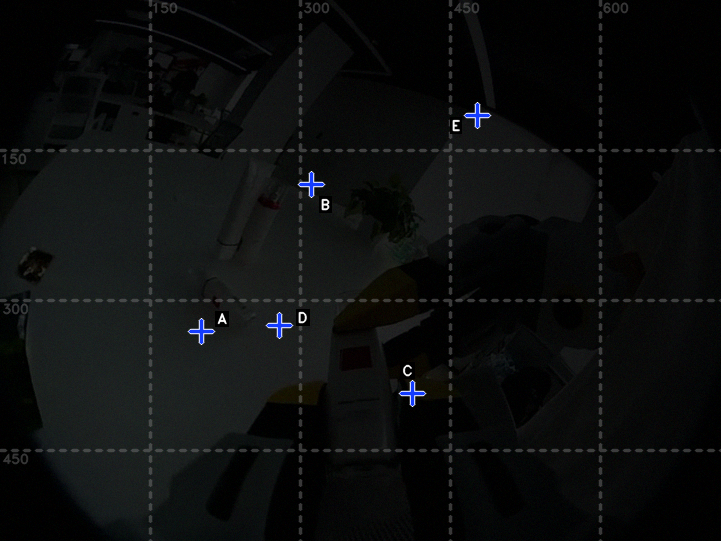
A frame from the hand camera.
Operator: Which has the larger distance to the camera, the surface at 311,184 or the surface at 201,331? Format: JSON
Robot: {"estimate": "surface at 311,184"}
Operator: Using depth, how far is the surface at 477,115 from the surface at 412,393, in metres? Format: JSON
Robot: {"estimate_m": 3.18}
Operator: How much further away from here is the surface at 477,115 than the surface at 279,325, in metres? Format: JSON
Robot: {"estimate_m": 1.87}
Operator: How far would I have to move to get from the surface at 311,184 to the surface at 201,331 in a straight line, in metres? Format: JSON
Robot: {"estimate_m": 3.14}
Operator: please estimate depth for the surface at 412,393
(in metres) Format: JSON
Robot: {"estimate_m": 0.09}
